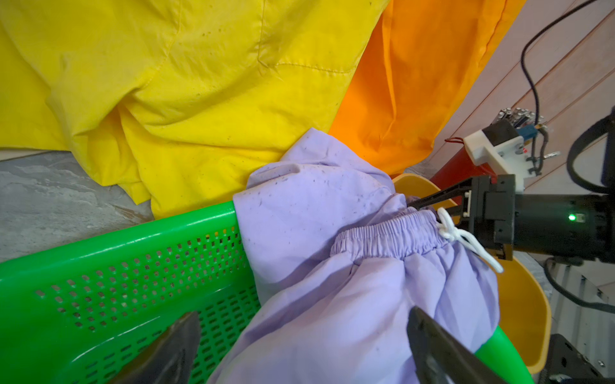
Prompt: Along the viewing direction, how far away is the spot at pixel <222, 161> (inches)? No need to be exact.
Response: 10 in.

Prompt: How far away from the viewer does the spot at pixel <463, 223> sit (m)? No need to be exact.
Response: 0.21 m.

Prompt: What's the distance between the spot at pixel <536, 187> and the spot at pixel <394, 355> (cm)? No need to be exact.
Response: 56 cm.

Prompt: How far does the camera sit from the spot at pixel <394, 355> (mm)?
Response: 139 mm.

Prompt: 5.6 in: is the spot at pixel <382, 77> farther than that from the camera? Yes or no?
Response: Yes.

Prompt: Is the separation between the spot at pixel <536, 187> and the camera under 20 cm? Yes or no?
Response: No.

